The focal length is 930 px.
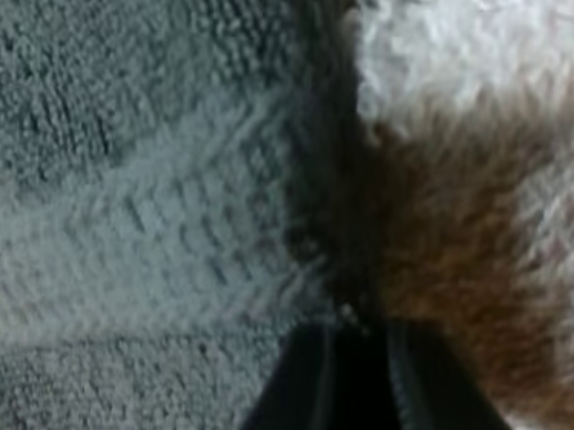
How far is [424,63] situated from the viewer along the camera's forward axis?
114 mm

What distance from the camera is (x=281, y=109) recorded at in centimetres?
12.1

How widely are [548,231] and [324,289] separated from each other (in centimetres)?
3.2

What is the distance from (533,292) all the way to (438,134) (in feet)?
0.076

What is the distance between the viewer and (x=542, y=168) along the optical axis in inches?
4.30

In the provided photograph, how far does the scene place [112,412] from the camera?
0.186m

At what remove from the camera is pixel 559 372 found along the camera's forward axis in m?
0.121

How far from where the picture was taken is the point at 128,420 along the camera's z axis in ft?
0.600

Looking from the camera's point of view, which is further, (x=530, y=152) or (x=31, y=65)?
(x=31, y=65)

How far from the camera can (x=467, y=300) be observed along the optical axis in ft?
0.408

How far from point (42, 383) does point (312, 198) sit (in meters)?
0.098

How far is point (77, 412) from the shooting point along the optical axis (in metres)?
0.195

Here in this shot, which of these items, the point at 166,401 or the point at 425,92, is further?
the point at 166,401

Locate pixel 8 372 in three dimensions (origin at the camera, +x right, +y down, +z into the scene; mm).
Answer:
(-59, 33, 205)

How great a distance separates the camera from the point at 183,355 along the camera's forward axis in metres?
0.161

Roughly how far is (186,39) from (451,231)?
0.143ft

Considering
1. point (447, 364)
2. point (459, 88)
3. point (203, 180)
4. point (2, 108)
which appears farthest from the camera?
point (2, 108)

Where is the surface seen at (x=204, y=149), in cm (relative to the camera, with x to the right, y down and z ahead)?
(-1.2, -0.9, 13.2)

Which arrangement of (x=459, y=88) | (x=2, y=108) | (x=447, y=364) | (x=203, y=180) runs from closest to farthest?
1. (x=447, y=364)
2. (x=459, y=88)
3. (x=203, y=180)
4. (x=2, y=108)

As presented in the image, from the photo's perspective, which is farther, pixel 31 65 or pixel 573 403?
pixel 31 65

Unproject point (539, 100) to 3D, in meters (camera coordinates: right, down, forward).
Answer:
(0.029, -0.013, 0.105)

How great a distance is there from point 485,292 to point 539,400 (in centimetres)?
1.6

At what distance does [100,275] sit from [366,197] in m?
0.060
